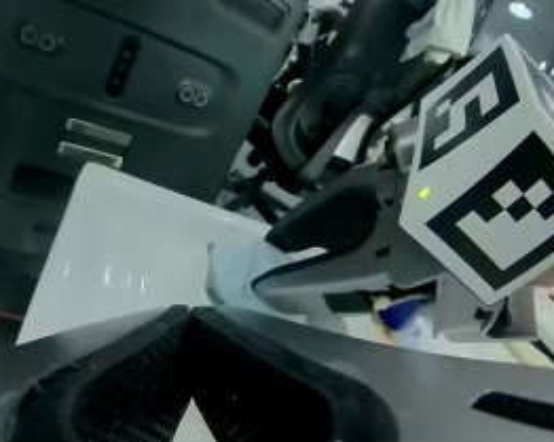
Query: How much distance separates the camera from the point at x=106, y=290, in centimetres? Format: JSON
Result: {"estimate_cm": 16.8}
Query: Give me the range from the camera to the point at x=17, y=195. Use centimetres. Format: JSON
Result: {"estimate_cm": 38.0}
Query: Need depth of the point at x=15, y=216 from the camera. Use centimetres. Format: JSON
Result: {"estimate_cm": 39.8}
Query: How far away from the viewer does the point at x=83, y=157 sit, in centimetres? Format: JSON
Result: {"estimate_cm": 39.9}
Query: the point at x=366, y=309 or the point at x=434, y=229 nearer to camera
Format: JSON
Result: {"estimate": "point at x=434, y=229"}
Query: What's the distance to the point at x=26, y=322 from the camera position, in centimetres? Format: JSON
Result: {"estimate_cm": 11.6}
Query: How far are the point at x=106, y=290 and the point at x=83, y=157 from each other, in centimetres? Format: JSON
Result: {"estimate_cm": 32.0}
